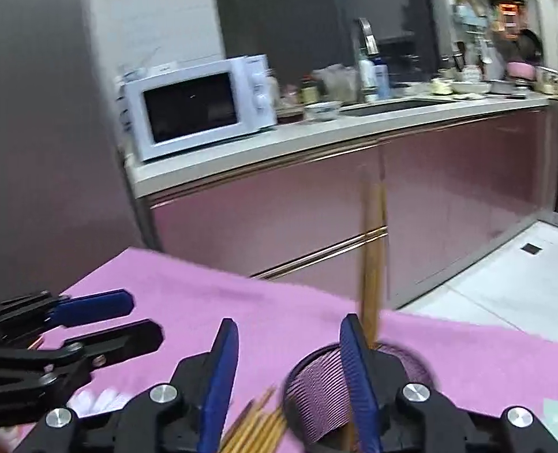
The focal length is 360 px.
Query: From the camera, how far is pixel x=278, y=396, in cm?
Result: 28.4 cm.
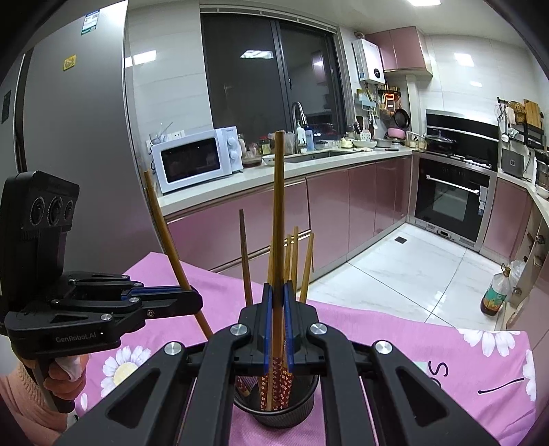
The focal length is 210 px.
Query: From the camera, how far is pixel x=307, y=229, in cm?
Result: 118.7 cm.
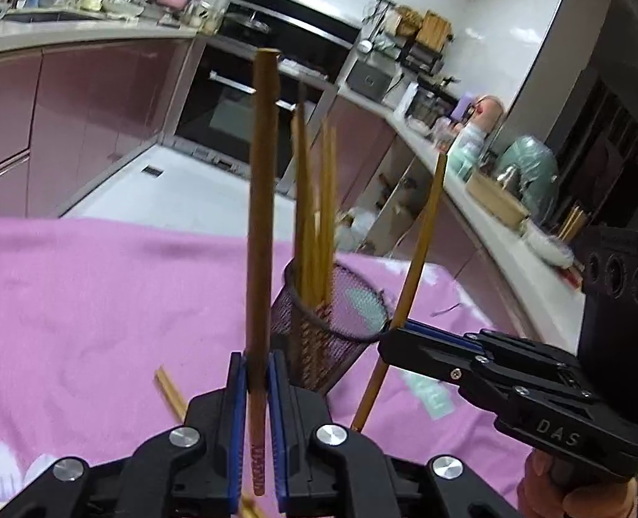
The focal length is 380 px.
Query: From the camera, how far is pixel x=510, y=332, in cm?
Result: 64.7 cm.
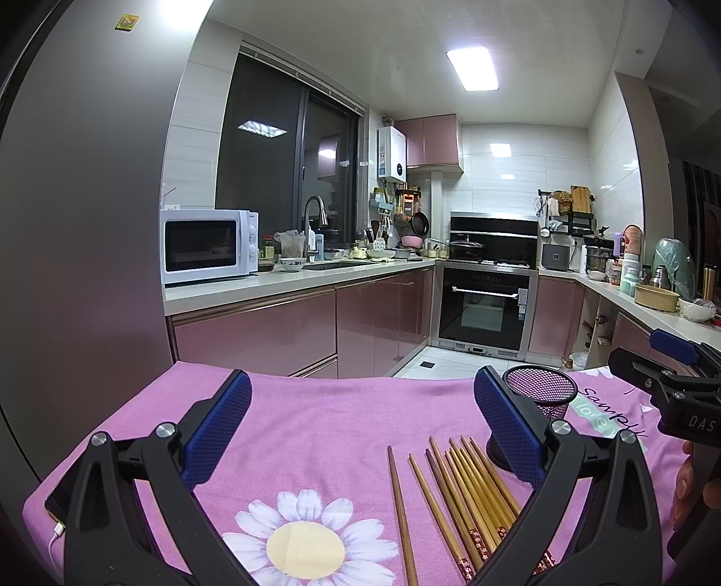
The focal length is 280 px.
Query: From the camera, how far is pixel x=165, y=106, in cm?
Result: 35.7 cm.
